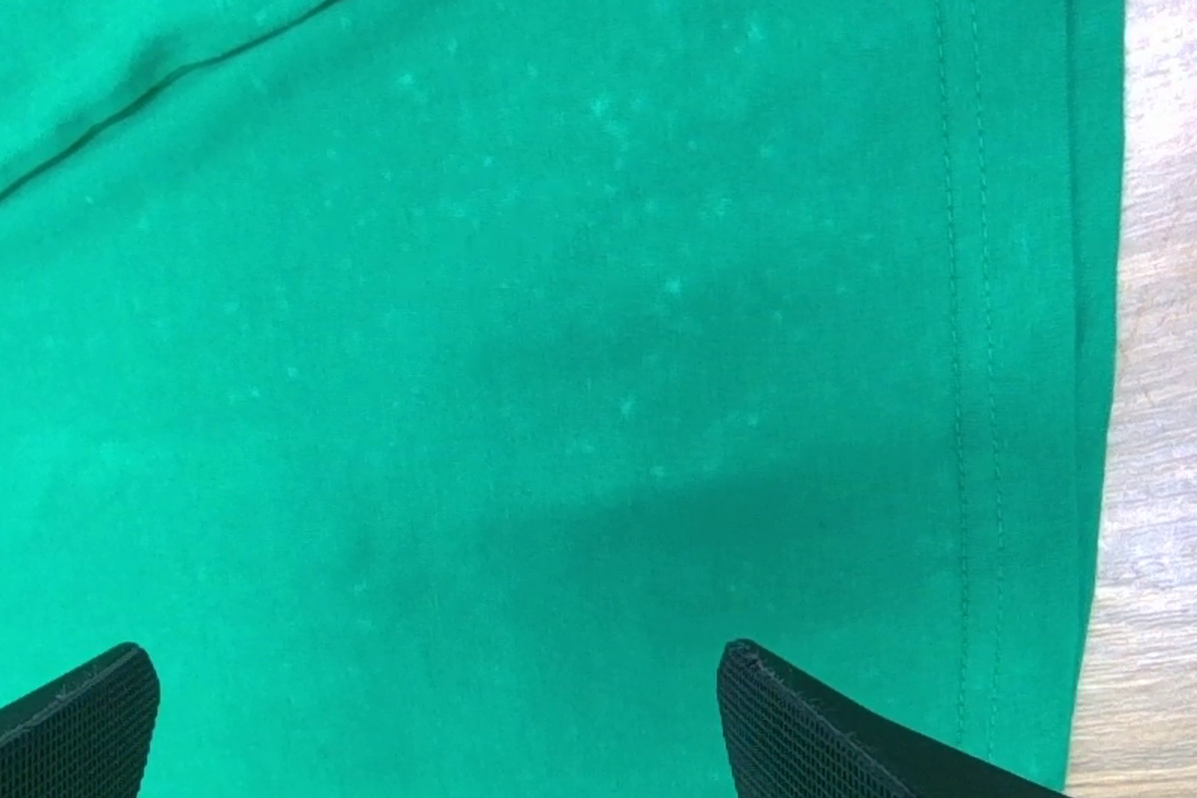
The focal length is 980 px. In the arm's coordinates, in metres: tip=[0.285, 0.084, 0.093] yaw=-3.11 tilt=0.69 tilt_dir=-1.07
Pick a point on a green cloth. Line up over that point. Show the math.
Green cloth: pixel (521, 354)
Spot straight below the gripper: (575, 537)
Gap right in the picture: about -0.012 m
Gap up in the picture: about 0.040 m
Picture right, in the arm's axes = (cos(yaw), sin(yaw)) = (cos(-3.11), sin(-3.11)) = (-1.000, -0.032)
Picture up, in the arm's axes = (-sin(yaw), cos(yaw)) = (0.032, -1.000)
Move = gap right * picture right + gap up * picture up = -0.012 * (-1.000, -0.032) + 0.040 * (0.032, -1.000) = (0.013, -0.040) m
New position = tip + move = (0.285, 0.084) + (0.013, -0.040) = (0.298, 0.044) m
Distance to move = sqrt(0.013^2 + (-0.040)^2) = 0.042 m
Lined up to begin with (within 0.02 m)? 0.042 >= 0.02, so no
